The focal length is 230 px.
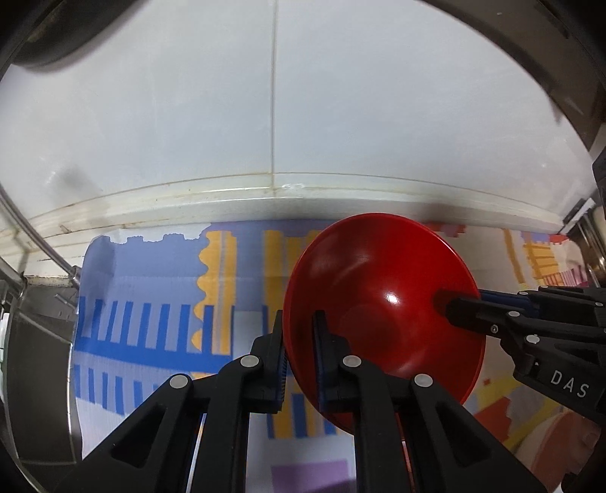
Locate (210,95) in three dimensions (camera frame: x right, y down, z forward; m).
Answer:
(-0.068, -0.123, 0.135)

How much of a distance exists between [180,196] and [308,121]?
145 mm

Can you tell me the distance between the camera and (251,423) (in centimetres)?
14.7

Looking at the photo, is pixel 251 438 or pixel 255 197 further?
pixel 255 197

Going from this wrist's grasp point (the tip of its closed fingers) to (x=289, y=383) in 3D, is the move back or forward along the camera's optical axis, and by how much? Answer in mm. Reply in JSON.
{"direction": "forward", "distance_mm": 38}

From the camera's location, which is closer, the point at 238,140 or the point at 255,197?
the point at 238,140

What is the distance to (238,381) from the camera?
0.215 ft

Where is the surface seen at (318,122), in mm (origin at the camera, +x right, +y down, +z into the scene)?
(15, -111, 168)

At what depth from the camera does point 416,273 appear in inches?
5.63

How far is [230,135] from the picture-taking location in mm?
170

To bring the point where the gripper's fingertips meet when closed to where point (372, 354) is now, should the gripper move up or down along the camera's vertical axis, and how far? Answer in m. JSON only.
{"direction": "down", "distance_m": 0.030}

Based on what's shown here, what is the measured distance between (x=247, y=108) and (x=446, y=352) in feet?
0.729

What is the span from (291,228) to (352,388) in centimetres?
18.7

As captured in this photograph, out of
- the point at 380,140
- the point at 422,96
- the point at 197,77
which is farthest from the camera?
the point at 380,140

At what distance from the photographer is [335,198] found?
22.7 cm

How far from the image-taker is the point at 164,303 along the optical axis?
0.194 meters

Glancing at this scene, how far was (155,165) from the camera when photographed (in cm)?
17.9

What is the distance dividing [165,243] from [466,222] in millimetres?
377

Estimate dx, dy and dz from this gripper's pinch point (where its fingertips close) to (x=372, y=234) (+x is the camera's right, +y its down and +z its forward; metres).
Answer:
(0.046, -0.049, 0.010)

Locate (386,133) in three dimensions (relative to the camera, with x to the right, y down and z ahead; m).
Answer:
(0.077, -0.112, 0.178)

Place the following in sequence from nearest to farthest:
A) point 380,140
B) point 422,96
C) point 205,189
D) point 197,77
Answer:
1. point 197,77
2. point 422,96
3. point 380,140
4. point 205,189

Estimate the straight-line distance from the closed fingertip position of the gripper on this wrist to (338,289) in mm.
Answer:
34

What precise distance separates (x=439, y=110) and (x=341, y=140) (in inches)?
3.98

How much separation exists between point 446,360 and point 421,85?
20.7 cm

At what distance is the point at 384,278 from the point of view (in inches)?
6.01

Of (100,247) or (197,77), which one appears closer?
(197,77)

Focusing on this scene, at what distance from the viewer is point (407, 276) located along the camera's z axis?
14.7 centimetres
